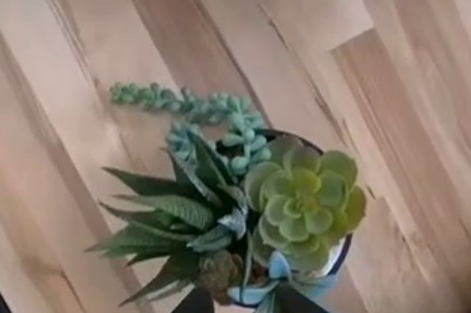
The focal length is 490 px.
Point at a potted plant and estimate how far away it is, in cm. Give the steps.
Pixel: (249, 221)
Opposite edges: (115, 168), (339, 269)
Apparent size = √((339 − 115)² + (269 − 168)²) = 246 px
Actual size ≈ 13.2 cm
Depth = focal length × actual size / apparent size = 490 × 13.2 / 246 = 26.3 cm
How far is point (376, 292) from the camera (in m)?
0.34
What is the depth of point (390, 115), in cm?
32.1
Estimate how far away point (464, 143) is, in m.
0.32
